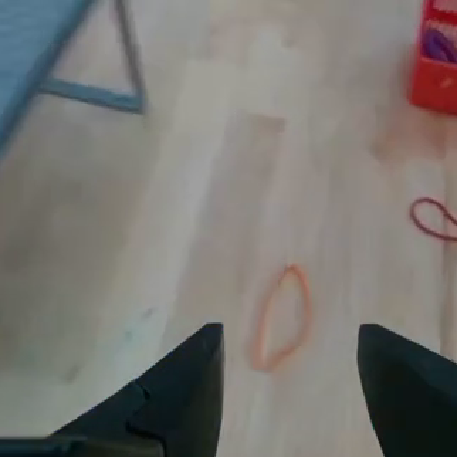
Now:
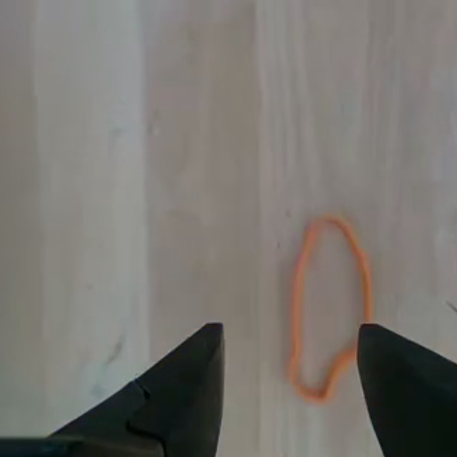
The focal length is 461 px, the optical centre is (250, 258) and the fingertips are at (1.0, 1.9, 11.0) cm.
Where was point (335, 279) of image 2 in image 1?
[290, 302]
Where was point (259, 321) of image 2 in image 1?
[240, 319]
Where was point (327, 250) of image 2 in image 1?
[287, 285]
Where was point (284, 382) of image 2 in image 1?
[247, 361]
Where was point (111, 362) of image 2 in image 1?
[145, 318]
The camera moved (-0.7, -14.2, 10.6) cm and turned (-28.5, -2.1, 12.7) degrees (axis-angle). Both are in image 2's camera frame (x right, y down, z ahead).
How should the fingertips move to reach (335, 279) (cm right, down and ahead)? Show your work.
Same point in image 1: (290, 302)
Lens distortion: small
Corrected for the turn = (290, 302) rotated by (28.5, 2.1, -12.7) degrees = (294, 50)
Parallax in y = 50 − 279 = -229 px
Pixels from centre = 50 − 258 = -208 px
Depth = (focal length × move down − pixels from centre × move ahead) ÷ parallax = (461 × (-14.2) − (-208) × 10.6) ÷ (-229) = (-6546.2 − (-2204.8)) ÷ (-229) = -4341.4 ÷ (-229) = 19.0 cm
Right of the camera = (x − centre x) × depth ÷ focal length = (335 − 250) × 19.0 ÷ 461 = 3.5 cm
Down from the camera = (y − centre y) × depth ÷ focal length = (279 − 258) × 19.0 ÷ 461 = 0.9 cm
Offset = (right, down, depth) − fingertips = (3.5, 0.9, 19.0) − (1.0, 1.9, 11.0) = (2.5, -1.0, 8.0) cm
Between the fingers? no
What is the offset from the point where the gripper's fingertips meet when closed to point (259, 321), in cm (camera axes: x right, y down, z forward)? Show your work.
Same point in image 1: (240, 319)
Lens distortion: small
Corrected for the turn = (240, 319) rotated by (28.5, 2.1, -12.7) degrees = (245, 82)
Parallax in y = 82 − 321 = -239 px
Pixels from centre = 82 − 258 = -176 px
Depth = (focal length × move down − pixels from centre × move ahead) ÷ parallax = (461 × (-14.2) − (-176) × 10.6) ÷ (-239) = (-6546.2 − (-1865.6)) ÷ (-239) = -4680.6 ÷ (-239) = 19.6 cm
Right of the camera = (x − centre x) × depth ÷ focal length = (259 − 250) × 19.6 ÷ 461 = 0.4 cm
Down from the camera = (y − centre y) × depth ÷ focal length = (321 − 258) × 19.6 ÷ 461 = 2.7 cm
Offset = (right, down, depth) − fingertips = (0.4, 2.7, 19.6) − (1.0, 1.9, 11.0) = (-0.6, 0.8, 8.6) cm
Between the fingers? no
